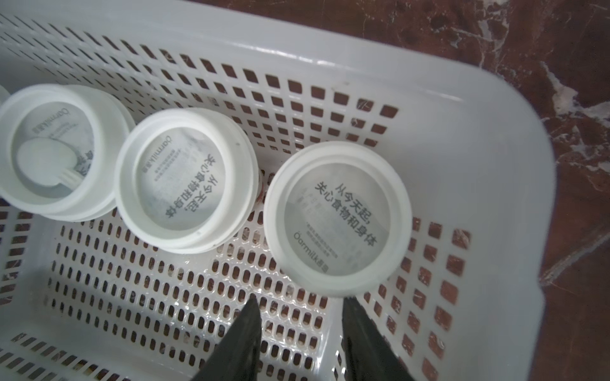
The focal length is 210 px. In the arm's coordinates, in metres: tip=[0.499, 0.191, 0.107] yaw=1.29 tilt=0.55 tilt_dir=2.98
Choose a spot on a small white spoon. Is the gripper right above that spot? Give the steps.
Small white spoon: at (47, 160)
Spot straight below the gripper: (308, 261)
Offset right in the picture ≈ -0.141 m
Offset up in the picture ≈ 0.066 m
Picture right, in the arm's axes = (cos(yaw), sin(yaw)) = (cos(1.29), sin(1.29)) = (0.277, 0.961)
Picture up, in the arm's axes = (-sin(yaw), cos(yaw)) = (-0.961, 0.277)
Move = offset right · picture right + offset up · picture up = -0.141 · (0.277, 0.961) + 0.066 · (-0.961, 0.277) = (-0.102, -0.117) m
Goal = tip + move = (0.499, 0.191) + (-0.102, -0.117) = (0.397, 0.074) m
Distance to move = √((-0.102)² + (-0.117)²) = 0.155 m
Lined up (within 0.02 m)? 0.155 ≥ 0.02, so no
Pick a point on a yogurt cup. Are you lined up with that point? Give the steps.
Yogurt cup: at (337, 213)
Spot straight below the gripper: (308, 261)
Offset right in the picture ≈ 0.018 m
Offset up in the picture ≈ 0.039 m
Picture right, in the arm's axes = (cos(yaw), sin(yaw)) = (cos(1.29), sin(1.29)) = (0.277, 0.961)
Picture up, in the arm's axes = (-sin(yaw), cos(yaw)) = (-0.961, 0.277)
Move = offset right · picture right + offset up · picture up = 0.018 · (0.277, 0.961) + 0.039 · (-0.961, 0.277) = (-0.032, 0.028) m
Goal = tip + move = (0.499, 0.191) + (-0.032, 0.028) = (0.467, 0.219) m
Distance to move = √((-0.032)² + 0.028²) = 0.043 m
Lined up (within 0.02 m)? 0.043 ≥ 0.02, so no
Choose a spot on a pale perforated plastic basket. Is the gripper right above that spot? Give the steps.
Pale perforated plastic basket: at (113, 310)
Spot straight below the gripper: (308, 261)
Offset right in the picture ≈ -0.176 m
Offset up in the picture ≈ -0.046 m
Picture right, in the arm's axes = (cos(yaw), sin(yaw)) = (cos(1.29), sin(1.29)) = (0.277, 0.961)
Picture up, in the arm's axes = (-sin(yaw), cos(yaw)) = (-0.961, 0.277)
Move = offset right · picture right + offset up · picture up = -0.176 · (0.277, 0.961) + (-0.046) · (-0.961, 0.277) = (-0.005, -0.182) m
Goal = tip + move = (0.499, 0.191) + (-0.005, -0.182) = (0.494, 0.009) m
Distance to move = √((-0.005)² + (-0.182)²) = 0.182 m
Lined up (within 0.02 m)? 0.182 ≥ 0.02, so no
